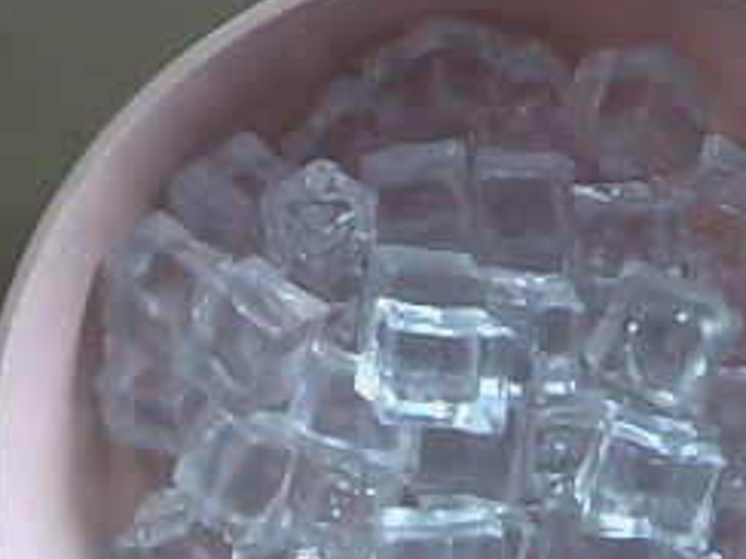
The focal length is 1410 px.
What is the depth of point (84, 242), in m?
0.280
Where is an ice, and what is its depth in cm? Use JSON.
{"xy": [209, 193], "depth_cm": 30.6}
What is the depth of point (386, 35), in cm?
29.5
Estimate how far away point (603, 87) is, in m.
0.303
